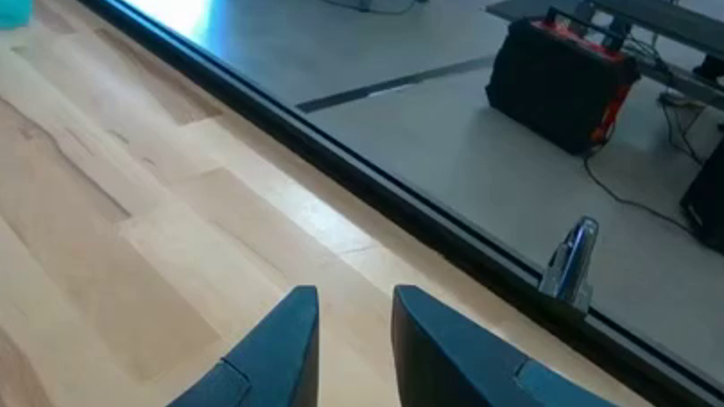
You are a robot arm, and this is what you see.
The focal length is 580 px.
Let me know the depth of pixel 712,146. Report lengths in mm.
2626mm
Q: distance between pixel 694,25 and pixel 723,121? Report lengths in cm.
83.4cm
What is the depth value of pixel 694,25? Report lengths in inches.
86.1in
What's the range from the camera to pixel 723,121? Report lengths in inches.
111.2in
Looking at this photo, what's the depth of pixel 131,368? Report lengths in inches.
9.0in
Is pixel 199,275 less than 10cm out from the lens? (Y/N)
N
